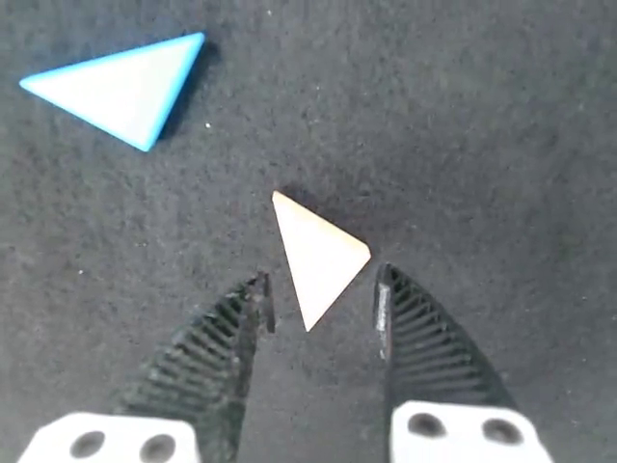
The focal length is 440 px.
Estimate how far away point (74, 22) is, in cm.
11.6
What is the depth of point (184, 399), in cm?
8.4
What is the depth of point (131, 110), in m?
0.117
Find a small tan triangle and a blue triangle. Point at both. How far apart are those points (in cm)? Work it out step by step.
Small tan triangle: pixel (318, 258), depth ≈ 13.6 cm
Blue triangle: pixel (120, 87), depth ≈ 11.5 cm
Offset in the image plane ≈ 7.0 cm
Depth offset = 13.6 - 11.5 = 2.1 cm
Total distance = √(offset in the image plane² + depth offset²) = √(7.0² + 2.1²) = 7.3 cm
